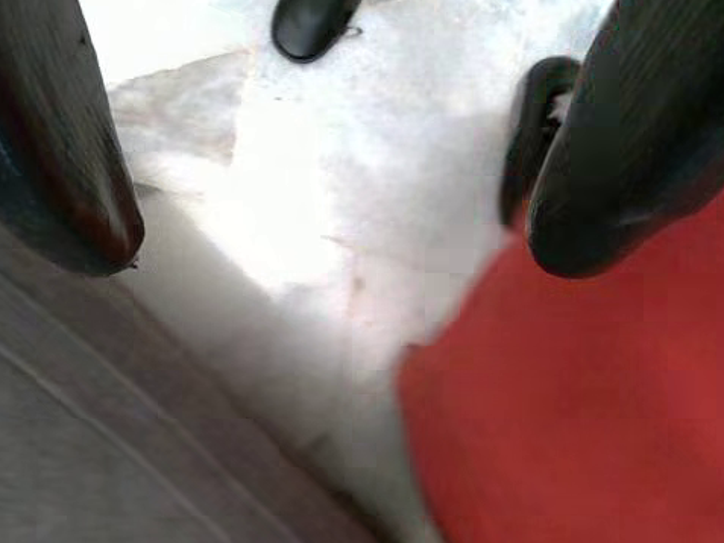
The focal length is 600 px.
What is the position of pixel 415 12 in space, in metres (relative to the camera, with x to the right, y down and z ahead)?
(0.053, -0.263, 0.621)

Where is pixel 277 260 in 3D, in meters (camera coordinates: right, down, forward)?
(-0.093, -0.012, 0.652)

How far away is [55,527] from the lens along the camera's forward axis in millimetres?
248

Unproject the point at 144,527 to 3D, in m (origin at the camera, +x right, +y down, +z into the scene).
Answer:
(-0.102, 0.120, 0.271)

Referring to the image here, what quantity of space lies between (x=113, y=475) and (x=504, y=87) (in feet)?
1.783

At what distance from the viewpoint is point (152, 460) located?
291 mm

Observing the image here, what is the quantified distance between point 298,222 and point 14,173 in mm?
585

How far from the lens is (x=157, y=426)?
0.310 metres

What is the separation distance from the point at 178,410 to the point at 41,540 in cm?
10.4

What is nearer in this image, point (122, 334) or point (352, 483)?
point (122, 334)

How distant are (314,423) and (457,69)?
427 mm

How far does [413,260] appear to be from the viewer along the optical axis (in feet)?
2.204

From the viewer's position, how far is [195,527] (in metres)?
0.286

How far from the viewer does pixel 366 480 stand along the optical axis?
73.6 cm

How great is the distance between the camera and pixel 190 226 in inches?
24.87

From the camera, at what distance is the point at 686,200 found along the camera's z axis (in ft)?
0.245

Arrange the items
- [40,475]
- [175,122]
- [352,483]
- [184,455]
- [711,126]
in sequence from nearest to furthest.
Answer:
[711,126] → [40,475] → [184,455] → [175,122] → [352,483]

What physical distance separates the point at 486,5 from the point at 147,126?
14.49 inches

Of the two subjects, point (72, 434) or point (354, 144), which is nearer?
point (72, 434)

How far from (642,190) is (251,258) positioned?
23.35 inches

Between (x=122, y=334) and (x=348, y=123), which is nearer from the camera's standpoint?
(x=122, y=334)

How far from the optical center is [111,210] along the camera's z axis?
84mm

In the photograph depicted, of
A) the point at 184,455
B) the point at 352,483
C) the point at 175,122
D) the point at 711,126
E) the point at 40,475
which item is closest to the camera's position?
the point at 711,126
